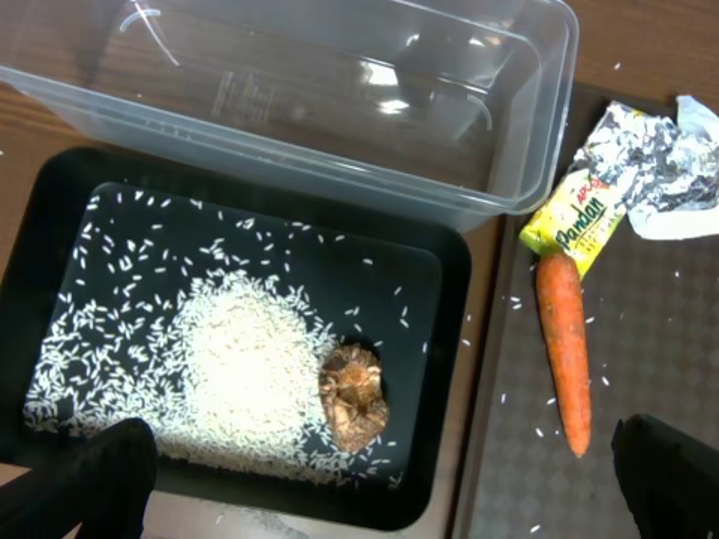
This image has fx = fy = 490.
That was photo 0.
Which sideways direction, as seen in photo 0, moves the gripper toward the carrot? right
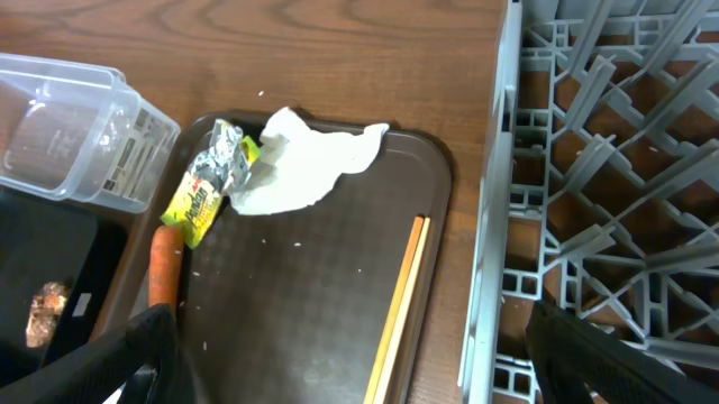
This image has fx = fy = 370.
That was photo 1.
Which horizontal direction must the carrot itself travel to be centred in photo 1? right
